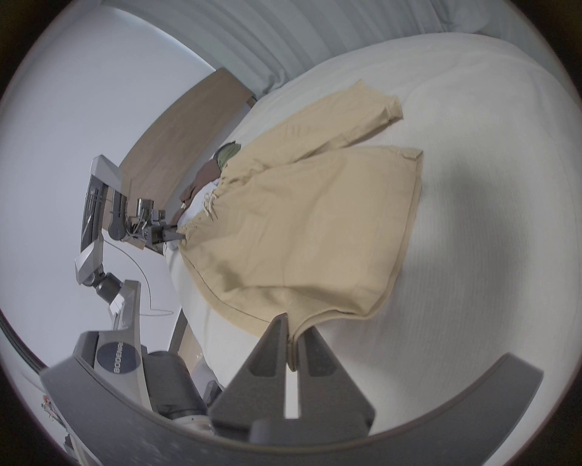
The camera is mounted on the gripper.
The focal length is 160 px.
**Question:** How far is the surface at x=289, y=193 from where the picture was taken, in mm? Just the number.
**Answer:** 196

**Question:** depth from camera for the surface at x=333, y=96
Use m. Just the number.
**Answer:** 0.279

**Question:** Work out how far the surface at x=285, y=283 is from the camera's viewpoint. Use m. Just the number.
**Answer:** 0.147

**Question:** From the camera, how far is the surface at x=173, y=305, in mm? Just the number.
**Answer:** 938

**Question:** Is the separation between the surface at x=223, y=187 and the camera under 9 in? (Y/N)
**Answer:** N

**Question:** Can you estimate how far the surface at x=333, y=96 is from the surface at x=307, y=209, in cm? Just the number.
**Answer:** 31.8

